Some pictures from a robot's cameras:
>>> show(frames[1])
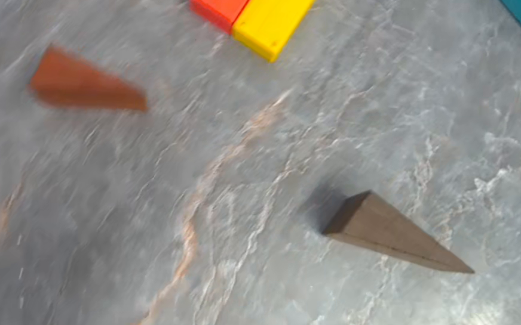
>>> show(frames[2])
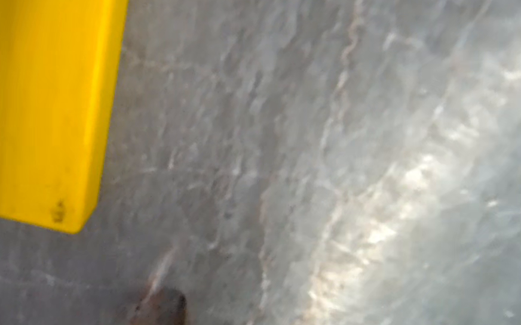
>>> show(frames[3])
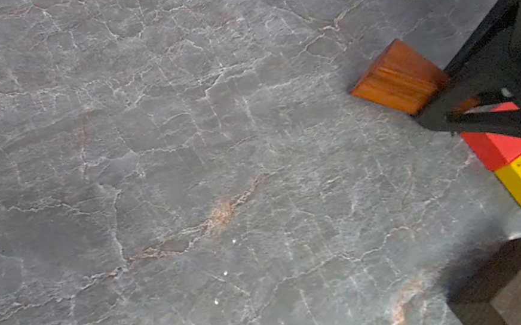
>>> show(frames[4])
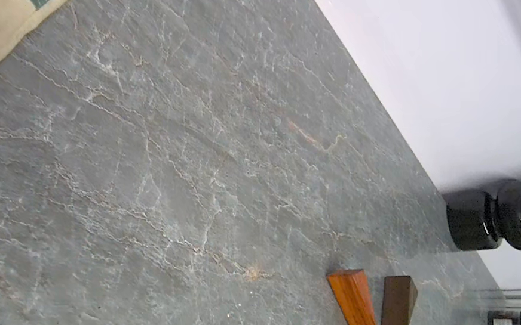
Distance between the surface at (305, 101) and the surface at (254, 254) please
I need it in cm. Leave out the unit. 19.9
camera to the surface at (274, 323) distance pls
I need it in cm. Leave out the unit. 36.6
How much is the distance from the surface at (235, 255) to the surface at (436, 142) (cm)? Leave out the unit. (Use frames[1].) 12.7
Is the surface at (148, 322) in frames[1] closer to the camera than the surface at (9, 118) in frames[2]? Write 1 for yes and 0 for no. 0
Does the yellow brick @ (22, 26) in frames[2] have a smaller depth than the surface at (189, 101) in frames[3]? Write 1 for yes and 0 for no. 1
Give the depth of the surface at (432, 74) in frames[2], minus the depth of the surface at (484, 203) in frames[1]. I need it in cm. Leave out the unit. -17.3
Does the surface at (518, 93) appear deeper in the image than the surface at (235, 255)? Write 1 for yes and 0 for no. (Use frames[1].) 1
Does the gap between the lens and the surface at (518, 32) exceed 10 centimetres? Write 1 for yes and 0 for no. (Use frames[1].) 1
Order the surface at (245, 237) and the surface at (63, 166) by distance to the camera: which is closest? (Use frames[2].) surface at (63, 166)
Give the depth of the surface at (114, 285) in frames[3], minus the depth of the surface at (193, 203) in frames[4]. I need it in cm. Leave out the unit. -11.7
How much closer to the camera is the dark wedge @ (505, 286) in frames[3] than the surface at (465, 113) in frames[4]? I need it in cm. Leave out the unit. 44.8
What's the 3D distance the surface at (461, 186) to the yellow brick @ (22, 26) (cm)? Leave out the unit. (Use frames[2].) 8.3
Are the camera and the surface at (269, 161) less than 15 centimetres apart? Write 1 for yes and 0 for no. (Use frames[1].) 0
